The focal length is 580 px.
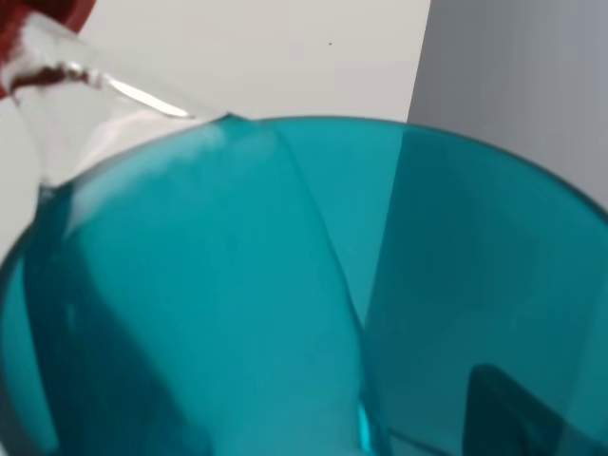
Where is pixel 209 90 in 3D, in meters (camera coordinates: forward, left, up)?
(0.252, 0.042, 0.060)

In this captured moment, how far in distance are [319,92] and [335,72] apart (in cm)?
1.7

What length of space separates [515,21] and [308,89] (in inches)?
10.51

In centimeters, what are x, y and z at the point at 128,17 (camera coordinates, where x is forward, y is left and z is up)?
(21.4, 6.5, 7.8)

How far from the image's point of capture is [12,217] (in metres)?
0.195

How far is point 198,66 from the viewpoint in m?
0.244

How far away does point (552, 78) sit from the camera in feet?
1.620

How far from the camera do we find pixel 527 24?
0.483 m

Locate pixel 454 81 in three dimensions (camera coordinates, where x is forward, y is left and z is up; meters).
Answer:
(0.509, -0.130, 0.129)

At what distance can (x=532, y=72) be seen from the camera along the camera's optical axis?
1.619 ft

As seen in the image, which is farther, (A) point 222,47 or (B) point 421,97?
(B) point 421,97

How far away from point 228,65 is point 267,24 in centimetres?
3.1

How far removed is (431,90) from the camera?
0.522 meters

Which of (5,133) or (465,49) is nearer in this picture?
(5,133)

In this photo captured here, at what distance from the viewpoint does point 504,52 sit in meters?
0.490

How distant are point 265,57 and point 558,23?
324 millimetres

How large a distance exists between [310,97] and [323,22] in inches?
1.51

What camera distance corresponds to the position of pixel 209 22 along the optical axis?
0.802ft

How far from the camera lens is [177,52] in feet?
0.769

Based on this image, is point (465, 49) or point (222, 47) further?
point (465, 49)
